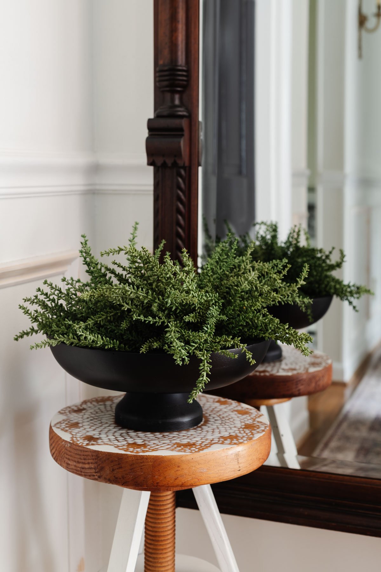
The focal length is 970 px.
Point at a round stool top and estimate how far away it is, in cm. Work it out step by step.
Location: (163, 451)
Edge pixels: (51, 446), (269, 446)
Span in the image = 269 - 51 = 218 px
Real span ≈ 31.0 cm
Distance = focal length * real span / span in the image = 970 * 31.0 / 218 = 137.9 cm
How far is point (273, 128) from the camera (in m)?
1.797
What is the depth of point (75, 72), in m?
1.784
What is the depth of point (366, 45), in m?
1.686
